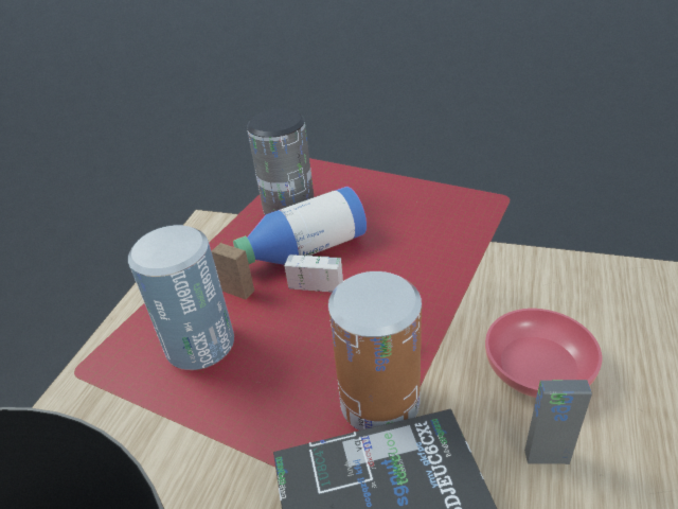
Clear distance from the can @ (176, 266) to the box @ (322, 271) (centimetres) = 7.6
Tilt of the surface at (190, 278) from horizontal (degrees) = 90
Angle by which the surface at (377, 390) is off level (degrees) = 90
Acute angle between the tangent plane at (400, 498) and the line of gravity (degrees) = 90
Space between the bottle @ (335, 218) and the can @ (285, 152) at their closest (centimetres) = 2.6
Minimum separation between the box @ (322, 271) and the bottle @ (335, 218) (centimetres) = 0.7
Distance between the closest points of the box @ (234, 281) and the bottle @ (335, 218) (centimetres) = 0.9
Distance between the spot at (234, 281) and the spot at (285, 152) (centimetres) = 15.8
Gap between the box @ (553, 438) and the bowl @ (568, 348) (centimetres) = 3.5
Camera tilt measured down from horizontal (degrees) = 39
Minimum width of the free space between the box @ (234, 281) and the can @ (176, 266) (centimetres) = 3.8
